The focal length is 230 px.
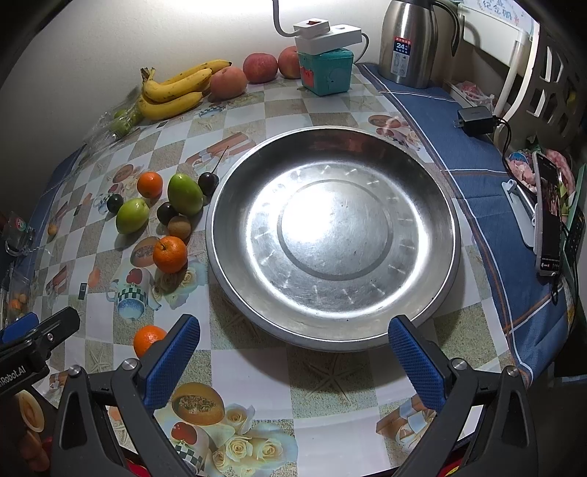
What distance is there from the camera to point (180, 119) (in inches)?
13.31

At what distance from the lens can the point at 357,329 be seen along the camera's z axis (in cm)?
15.9

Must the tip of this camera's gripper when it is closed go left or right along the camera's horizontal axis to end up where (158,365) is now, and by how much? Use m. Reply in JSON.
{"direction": "left", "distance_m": 0.051}

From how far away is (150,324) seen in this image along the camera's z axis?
190 mm

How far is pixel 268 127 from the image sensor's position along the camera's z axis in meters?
0.29

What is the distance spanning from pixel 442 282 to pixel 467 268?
2.64 inches

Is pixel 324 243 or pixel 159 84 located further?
pixel 159 84

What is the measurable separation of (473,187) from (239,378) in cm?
35.5

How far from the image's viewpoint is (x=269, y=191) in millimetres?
239

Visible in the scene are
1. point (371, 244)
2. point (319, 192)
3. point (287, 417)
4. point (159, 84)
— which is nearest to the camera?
point (287, 417)

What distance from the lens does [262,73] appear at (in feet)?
1.14

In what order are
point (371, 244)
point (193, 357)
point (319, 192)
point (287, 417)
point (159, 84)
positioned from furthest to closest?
point (159, 84) → point (319, 192) → point (371, 244) → point (193, 357) → point (287, 417)

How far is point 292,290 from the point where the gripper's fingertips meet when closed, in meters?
0.06

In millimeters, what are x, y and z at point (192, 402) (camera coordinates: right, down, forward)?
(-88, 132, 151)

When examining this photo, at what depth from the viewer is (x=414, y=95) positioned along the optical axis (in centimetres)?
32.6

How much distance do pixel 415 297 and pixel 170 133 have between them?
1.449ft

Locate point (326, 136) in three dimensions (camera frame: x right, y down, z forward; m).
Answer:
(0.040, -0.136, 0.238)

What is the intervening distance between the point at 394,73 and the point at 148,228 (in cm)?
55.4

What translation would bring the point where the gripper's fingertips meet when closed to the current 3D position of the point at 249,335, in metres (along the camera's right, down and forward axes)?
(-0.037, 0.035, 0.051)

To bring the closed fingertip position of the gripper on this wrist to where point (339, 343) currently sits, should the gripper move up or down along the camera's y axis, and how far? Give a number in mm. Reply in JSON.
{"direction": "down", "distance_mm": 25}

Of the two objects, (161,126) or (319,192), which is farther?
(161,126)

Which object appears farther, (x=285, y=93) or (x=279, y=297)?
(x=285, y=93)

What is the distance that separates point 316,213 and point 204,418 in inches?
8.79

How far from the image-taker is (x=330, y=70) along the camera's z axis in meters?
0.28

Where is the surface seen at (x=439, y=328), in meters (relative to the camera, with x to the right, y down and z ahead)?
(0.132, 0.068, 0.163)

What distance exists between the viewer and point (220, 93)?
1.084 ft

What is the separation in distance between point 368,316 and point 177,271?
0.600 feet
